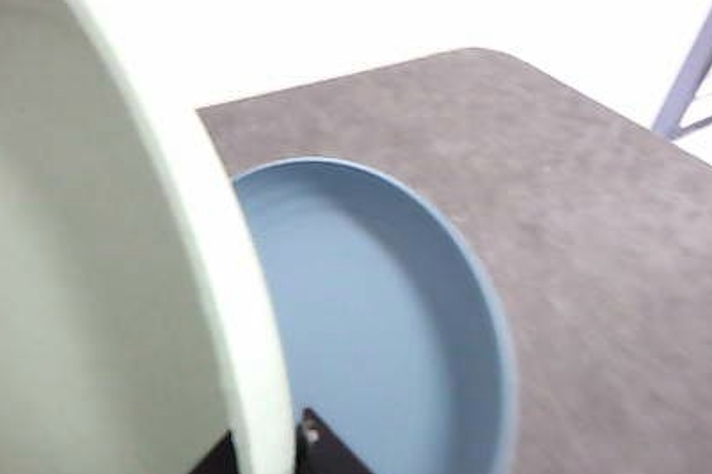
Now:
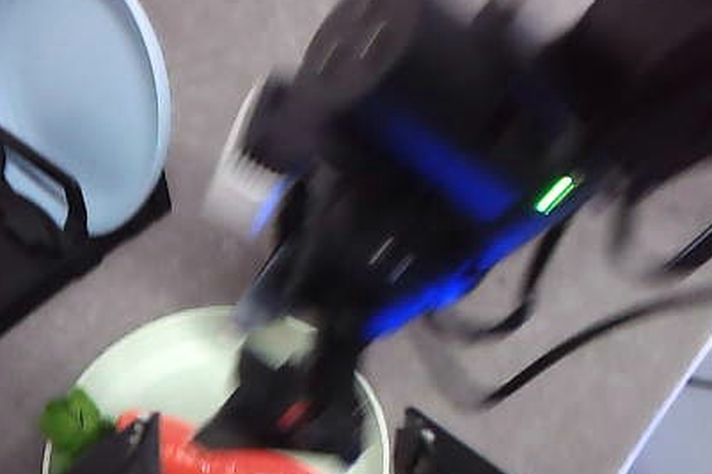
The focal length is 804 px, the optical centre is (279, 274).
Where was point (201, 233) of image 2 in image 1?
out of view
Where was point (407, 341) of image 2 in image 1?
out of view
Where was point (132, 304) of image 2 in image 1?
out of view
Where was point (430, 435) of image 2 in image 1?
on the gripper
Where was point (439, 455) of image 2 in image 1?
on the gripper
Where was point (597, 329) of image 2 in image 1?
out of view
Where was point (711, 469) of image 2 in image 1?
out of view
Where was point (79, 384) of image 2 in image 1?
out of view
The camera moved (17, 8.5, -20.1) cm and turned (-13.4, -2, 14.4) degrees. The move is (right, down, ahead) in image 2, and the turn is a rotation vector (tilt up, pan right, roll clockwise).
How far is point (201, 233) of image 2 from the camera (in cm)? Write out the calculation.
Match in image 1: out of view, so can't triangulate
Depth by eye ≈ 61.2 cm
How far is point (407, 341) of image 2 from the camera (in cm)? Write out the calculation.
Match in image 1: out of view, so can't triangulate
Depth by eye ≈ 54.4 cm
